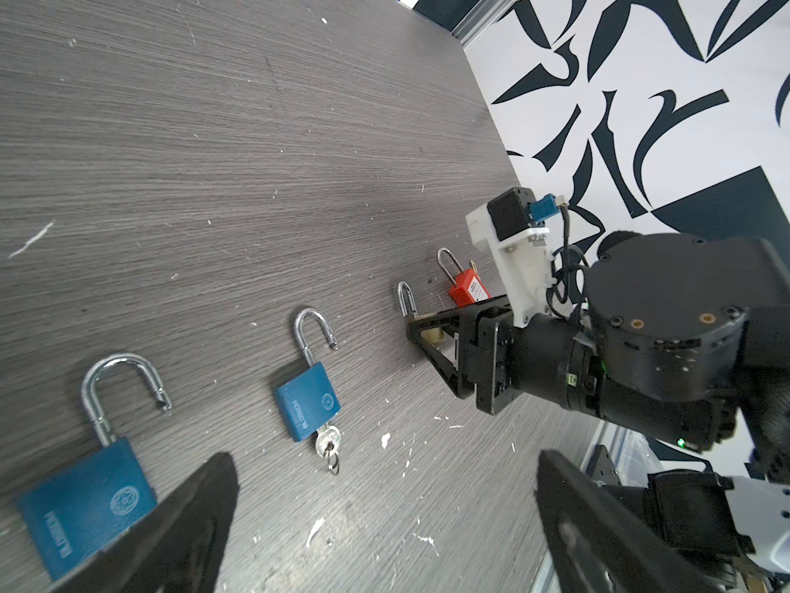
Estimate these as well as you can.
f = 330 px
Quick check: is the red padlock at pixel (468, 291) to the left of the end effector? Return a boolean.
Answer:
false
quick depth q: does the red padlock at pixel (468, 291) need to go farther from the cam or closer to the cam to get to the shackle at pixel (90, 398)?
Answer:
closer
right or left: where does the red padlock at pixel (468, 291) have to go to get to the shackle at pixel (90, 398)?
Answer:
left
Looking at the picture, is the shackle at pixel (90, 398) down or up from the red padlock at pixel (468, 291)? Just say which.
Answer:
down
